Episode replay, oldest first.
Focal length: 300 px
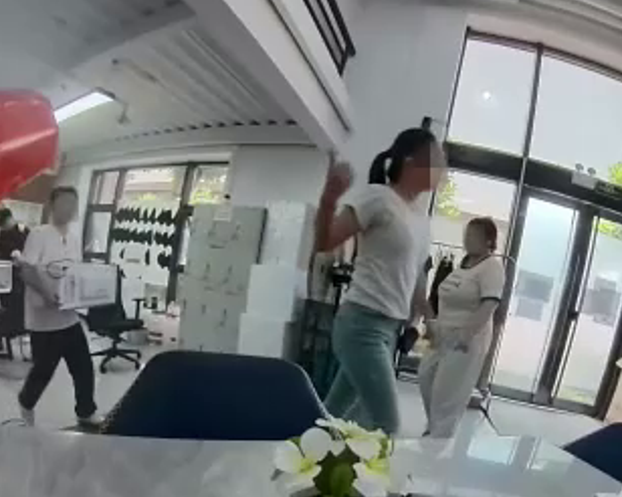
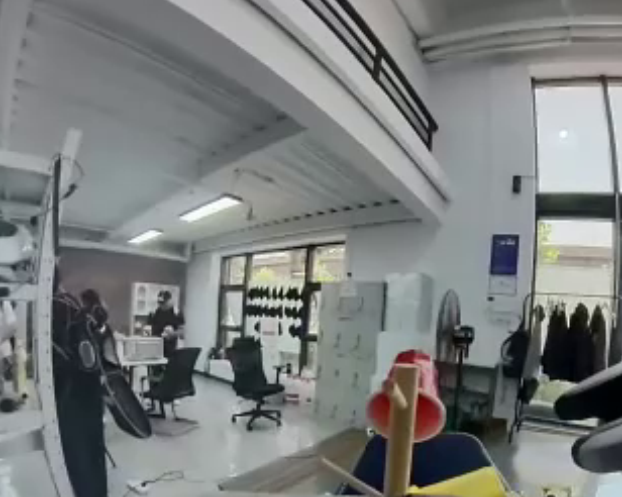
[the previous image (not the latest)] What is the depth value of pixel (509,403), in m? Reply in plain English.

Pixel (509,403) appears at a camera distance of 2.48 meters.

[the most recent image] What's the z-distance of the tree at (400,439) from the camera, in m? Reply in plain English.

The z-distance from the camera to the tree at (400,439) is 0.19 meters.

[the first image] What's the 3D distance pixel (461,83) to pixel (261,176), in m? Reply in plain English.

A straight line from pixel (461,83) to pixel (261,176) would be 2.57 meters long.

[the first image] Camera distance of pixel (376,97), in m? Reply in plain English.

Seen from the camera, pixel (376,97) lies at a depth of 3.44 meters.

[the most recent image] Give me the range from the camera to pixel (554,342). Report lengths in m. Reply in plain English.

From where the picture was taken, pixel (554,342) is about 2.12 meters away.

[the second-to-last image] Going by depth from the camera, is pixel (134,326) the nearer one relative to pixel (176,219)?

Yes

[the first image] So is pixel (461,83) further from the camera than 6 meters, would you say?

No

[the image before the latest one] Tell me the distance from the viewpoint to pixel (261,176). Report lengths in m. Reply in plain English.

The distance from the camera to pixel (261,176) is 3.79 meters.

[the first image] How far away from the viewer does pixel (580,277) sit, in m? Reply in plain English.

As far as I can tell, pixel (580,277) is 2.52 meters from the camera.

